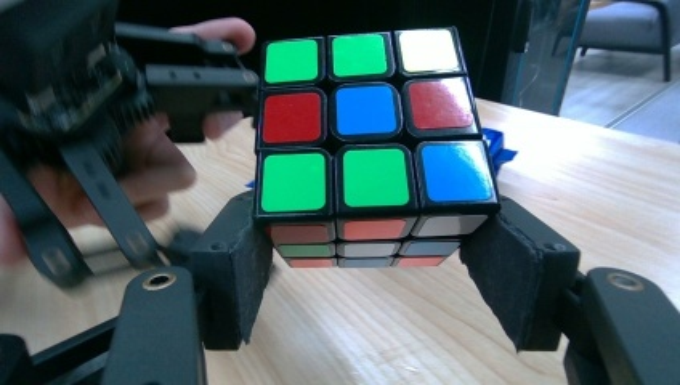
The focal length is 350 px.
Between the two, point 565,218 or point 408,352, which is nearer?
point 408,352

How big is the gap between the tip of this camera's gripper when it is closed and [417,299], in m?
0.129

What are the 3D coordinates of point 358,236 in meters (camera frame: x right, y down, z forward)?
(0.005, 0.011, 0.089)

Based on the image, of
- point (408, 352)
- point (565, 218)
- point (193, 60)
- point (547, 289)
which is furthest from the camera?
point (565, 218)

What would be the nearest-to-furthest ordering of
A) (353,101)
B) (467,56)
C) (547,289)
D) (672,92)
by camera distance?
(547,289) < (353,101) < (467,56) < (672,92)

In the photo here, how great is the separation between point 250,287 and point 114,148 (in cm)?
9.9

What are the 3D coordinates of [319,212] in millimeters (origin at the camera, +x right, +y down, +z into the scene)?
(-4, 5, 79)

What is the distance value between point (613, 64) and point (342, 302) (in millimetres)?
3464

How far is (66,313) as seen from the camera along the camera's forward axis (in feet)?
0.753

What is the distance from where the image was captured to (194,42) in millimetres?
164

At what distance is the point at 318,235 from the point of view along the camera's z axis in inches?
3.41

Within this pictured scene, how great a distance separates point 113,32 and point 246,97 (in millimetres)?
55

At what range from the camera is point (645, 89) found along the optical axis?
223.3 centimetres

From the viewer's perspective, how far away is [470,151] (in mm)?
83

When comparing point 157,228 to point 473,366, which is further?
point 157,228

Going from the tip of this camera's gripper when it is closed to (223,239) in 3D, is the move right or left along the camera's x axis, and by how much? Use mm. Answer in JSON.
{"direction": "left", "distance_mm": 33}

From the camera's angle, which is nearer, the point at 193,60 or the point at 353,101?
the point at 353,101

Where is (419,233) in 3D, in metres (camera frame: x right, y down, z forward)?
(0.020, 0.010, 0.088)

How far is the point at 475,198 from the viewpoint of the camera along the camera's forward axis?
0.078 metres

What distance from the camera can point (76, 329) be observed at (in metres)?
0.218

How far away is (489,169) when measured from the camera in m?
0.081

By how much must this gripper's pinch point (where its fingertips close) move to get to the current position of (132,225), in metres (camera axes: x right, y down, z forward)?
(-0.083, 0.005, 0.012)

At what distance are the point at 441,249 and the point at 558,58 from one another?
6.269 ft

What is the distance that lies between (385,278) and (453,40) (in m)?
0.171

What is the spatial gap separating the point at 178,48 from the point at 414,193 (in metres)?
0.138

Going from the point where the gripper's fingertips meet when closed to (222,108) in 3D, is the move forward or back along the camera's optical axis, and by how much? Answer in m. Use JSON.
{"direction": "forward", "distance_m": 0.048}

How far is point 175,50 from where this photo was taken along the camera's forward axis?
15.9cm
